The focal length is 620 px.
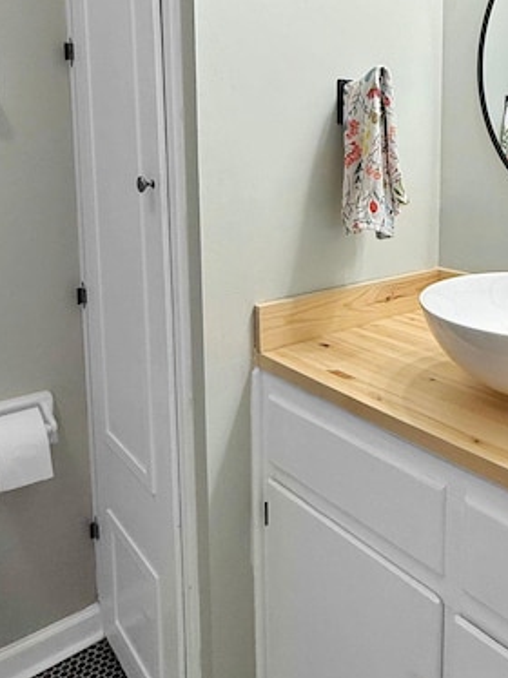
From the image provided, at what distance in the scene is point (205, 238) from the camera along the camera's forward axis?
44.5 inches

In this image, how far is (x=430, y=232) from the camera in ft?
4.91

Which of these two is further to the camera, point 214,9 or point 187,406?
point 187,406

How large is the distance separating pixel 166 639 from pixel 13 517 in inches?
22.4

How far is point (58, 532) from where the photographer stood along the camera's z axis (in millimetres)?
1884

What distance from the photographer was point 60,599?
1934mm

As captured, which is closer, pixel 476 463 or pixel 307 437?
pixel 476 463

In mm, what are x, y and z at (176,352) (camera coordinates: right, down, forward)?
(-136, 7, 1245)

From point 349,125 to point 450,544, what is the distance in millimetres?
770

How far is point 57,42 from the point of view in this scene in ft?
4.96

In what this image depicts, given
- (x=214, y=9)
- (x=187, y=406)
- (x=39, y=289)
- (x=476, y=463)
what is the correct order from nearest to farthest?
(x=476, y=463) < (x=214, y=9) < (x=187, y=406) < (x=39, y=289)

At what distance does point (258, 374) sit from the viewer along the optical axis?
1.27 m

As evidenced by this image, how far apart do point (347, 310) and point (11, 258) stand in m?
0.85

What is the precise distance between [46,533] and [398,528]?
1168mm

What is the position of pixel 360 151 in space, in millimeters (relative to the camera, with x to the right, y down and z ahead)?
(215, -382, 1175)

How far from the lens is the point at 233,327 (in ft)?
3.99

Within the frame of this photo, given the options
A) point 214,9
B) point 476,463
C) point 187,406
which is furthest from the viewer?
point 187,406

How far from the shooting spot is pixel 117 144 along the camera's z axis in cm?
133

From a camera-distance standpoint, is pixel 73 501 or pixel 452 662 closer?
pixel 452 662

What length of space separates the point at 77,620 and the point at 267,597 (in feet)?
2.60

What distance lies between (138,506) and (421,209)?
946 mm

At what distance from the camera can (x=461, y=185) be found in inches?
55.8

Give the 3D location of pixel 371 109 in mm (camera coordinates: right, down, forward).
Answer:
(235, -463, 1153)
